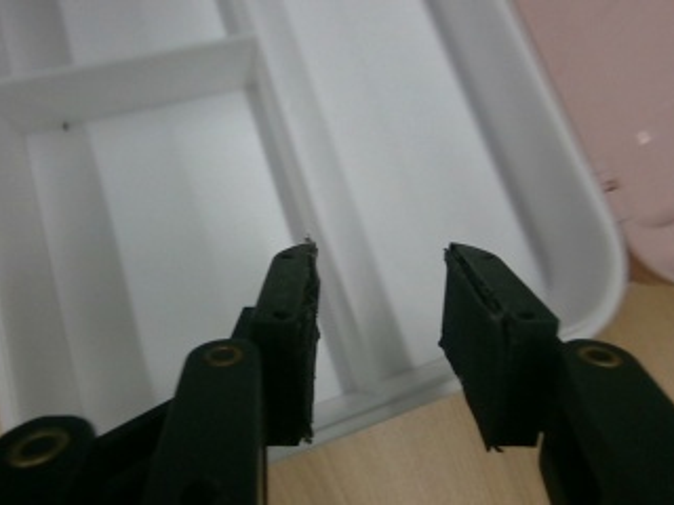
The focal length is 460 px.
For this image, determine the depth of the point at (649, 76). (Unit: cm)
Estimated at 20.3cm.

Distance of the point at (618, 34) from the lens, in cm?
20.7cm.

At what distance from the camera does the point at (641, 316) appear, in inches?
Around 10.3in.

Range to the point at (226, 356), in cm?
7.0cm or so.

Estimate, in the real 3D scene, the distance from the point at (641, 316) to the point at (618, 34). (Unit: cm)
Best guess: 15.6cm.

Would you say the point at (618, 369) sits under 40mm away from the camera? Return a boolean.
False

